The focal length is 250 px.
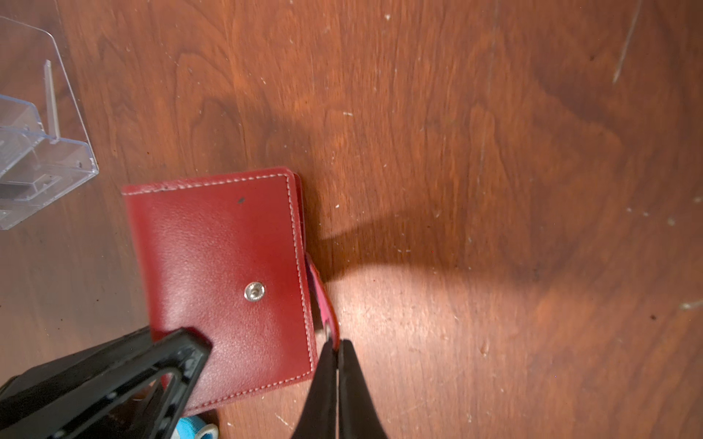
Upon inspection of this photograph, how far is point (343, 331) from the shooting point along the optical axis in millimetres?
142

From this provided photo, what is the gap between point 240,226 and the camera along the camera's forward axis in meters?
0.118

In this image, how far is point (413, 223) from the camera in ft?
0.386

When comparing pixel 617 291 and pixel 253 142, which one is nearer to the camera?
pixel 617 291

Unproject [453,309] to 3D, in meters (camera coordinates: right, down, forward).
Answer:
(0.056, 0.043, 0.118)

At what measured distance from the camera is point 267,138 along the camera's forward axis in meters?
0.138

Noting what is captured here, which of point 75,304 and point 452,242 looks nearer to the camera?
point 452,242

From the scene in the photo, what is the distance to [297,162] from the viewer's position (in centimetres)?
13.4

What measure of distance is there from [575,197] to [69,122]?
33.1 centimetres

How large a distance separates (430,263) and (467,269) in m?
0.016

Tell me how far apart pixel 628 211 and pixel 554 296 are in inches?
1.53

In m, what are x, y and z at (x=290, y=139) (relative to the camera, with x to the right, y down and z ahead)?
(-0.025, -0.037, 0.133)

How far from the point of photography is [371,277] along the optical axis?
0.130 m

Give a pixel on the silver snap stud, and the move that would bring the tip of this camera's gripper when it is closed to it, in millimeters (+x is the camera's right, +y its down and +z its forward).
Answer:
(255, 292), offset (-39, -14, 27)

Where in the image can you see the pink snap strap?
(323, 300)

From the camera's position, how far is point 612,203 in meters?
0.091

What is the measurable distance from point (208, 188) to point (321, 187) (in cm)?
5.4

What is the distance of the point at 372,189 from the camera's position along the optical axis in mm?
122

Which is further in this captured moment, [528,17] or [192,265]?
[192,265]
